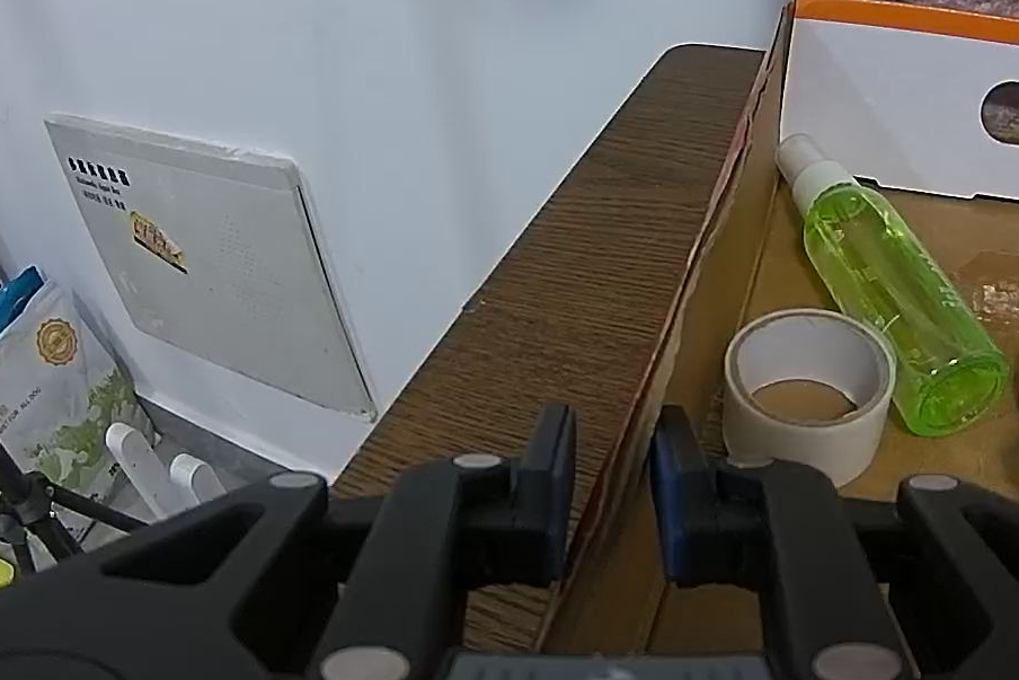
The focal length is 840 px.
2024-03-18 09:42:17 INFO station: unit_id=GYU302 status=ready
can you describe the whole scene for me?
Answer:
a dark gripper reaches in from the bottom of the view, over a wood-grain surface and a cardboard box holding a roll of tape and a see-through bottle lying on its side. a pale wall with a flat panel on it is to the left, with a printed bag and part of a black stand on the floor below. a white box with a round hole sits at the upper right.
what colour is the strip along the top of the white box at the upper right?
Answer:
orange
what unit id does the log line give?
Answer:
GYU302
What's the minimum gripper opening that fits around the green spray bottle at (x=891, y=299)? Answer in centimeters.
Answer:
Just about 3 centimetres.
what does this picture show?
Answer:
a black two-fingered gripper is held over the edge of an open cardboard box on a wood-grain table, with a few items inside the box.
